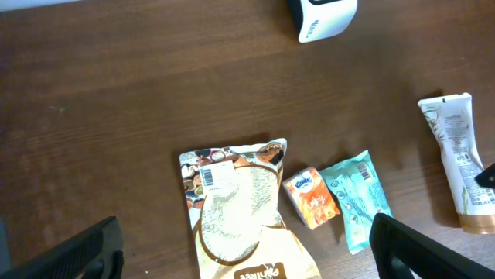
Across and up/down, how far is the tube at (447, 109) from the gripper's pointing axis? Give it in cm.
Right: 31.9cm; down: 5.9cm.

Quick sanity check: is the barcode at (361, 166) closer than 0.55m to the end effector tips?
Yes.

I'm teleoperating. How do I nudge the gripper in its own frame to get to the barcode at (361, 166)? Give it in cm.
Right: 16.4cm; down: 12.1cm; forward: 23.8cm.

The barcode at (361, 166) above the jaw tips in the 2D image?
Yes.

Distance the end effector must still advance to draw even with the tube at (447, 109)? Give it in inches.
12.1in.

